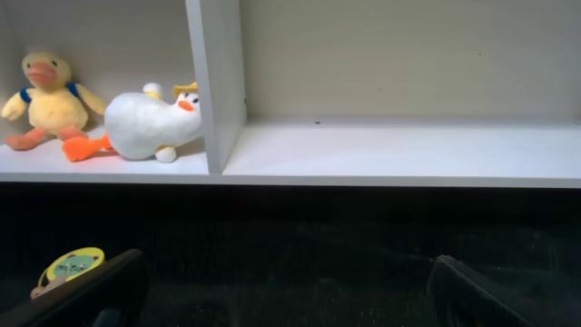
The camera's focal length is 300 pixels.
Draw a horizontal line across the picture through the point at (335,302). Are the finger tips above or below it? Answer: In the picture, the finger tips are above the point at (335,302).
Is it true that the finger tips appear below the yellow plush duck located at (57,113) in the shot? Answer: Yes.
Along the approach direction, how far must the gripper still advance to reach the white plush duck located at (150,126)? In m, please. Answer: 0.234 metres forward.
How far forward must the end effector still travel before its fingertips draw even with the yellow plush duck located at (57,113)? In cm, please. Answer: 29.9 centimetres forward.
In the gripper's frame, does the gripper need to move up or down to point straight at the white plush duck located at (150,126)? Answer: Shift down.
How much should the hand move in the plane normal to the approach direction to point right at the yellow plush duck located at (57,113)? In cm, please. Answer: You'd move 31.3 centimetres left and 4.9 centimetres down.
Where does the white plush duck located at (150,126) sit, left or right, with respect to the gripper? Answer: Easy: left.
